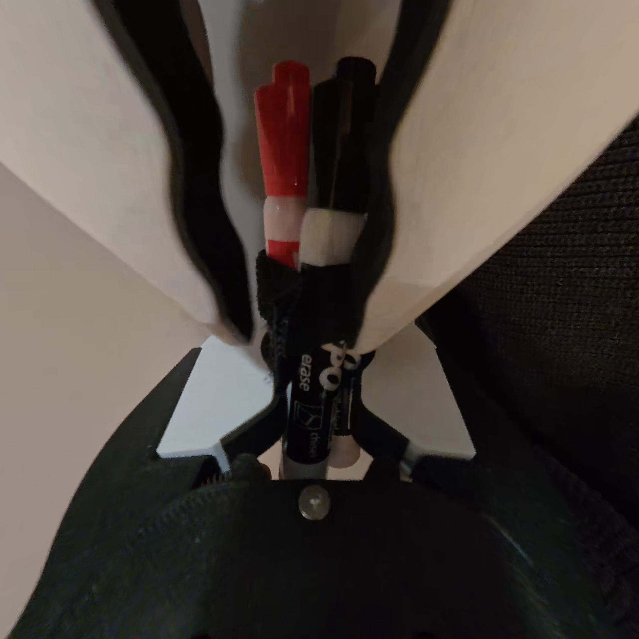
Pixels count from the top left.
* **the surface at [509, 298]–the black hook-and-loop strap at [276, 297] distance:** 171 mm
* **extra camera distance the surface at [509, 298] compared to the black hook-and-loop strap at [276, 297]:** 104 mm
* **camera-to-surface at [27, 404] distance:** 138 mm
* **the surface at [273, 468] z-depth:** 211 mm
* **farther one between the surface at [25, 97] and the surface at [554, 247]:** the surface at [554, 247]
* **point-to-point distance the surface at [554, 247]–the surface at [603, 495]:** 188 mm
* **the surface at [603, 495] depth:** 192 mm
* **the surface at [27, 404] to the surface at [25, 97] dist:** 178 mm
